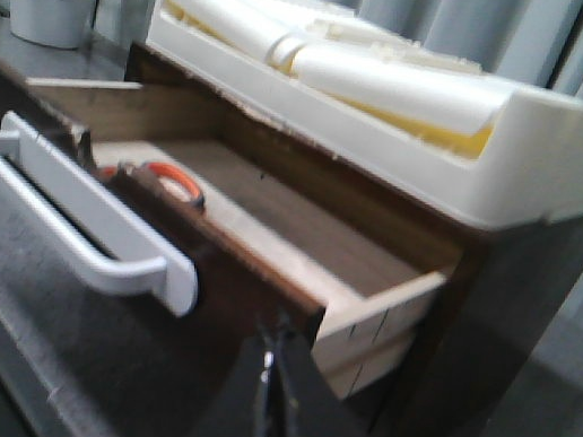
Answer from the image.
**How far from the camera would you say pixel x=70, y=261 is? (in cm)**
24.6 cm

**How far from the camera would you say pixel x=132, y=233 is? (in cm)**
26.3 cm

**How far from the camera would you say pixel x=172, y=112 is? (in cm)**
49.2 cm

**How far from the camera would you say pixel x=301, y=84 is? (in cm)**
35.6 cm

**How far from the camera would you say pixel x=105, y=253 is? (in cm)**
27.8 cm

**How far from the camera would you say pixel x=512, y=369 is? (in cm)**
49.6 cm

